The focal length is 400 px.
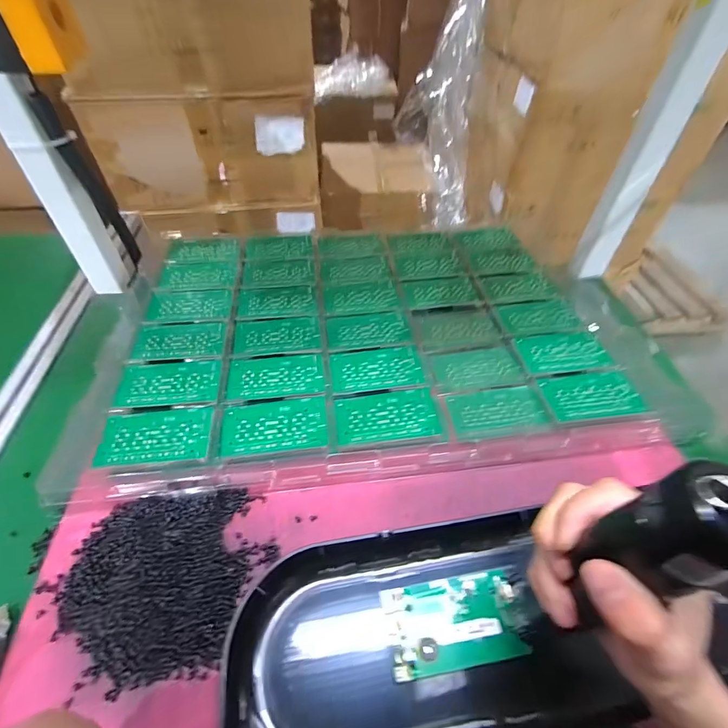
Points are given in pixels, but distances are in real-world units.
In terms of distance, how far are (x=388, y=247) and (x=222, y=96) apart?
0.571 meters

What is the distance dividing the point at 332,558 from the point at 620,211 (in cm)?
59.6

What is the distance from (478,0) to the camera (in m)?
1.178

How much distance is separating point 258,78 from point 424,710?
1.074 meters

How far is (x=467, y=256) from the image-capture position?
63.3cm

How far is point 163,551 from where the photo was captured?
0.338 metres

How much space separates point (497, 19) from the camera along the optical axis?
3.671 ft

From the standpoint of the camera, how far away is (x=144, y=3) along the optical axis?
2.357 ft

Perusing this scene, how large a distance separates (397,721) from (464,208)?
1472 mm

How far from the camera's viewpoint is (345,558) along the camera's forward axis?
347mm

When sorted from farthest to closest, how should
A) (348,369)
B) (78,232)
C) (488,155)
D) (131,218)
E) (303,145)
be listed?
(488,155)
(303,145)
(131,218)
(78,232)
(348,369)

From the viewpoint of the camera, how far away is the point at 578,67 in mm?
941

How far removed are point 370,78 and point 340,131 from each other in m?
0.267

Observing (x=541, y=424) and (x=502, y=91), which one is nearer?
(x=541, y=424)

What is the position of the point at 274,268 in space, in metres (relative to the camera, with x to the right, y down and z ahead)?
(-0.137, -0.147, 0.609)

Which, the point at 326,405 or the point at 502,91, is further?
the point at 502,91

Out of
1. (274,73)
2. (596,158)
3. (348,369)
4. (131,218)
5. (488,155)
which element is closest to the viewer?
(348,369)

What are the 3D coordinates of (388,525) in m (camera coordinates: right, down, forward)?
(0.023, 0.153, 0.377)

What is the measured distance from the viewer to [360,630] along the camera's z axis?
31.1cm

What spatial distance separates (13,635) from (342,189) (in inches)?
61.72

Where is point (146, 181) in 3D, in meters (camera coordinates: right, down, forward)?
(-0.524, -0.440, 0.957)

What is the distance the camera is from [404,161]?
6.073 feet

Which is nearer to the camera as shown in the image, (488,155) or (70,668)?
(70,668)
